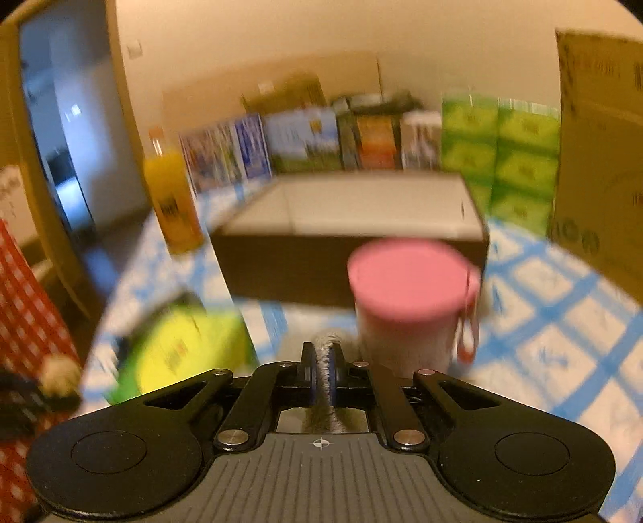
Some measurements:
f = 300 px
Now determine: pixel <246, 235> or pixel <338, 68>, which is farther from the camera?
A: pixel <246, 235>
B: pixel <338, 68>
B
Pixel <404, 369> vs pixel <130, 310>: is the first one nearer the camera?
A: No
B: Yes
B
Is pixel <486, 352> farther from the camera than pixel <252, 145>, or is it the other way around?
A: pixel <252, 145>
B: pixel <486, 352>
A
